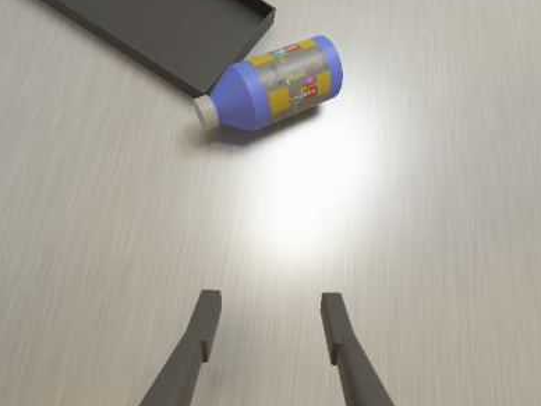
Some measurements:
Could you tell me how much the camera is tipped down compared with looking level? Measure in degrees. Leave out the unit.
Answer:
71
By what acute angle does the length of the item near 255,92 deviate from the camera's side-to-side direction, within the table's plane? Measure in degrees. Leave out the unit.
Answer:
29
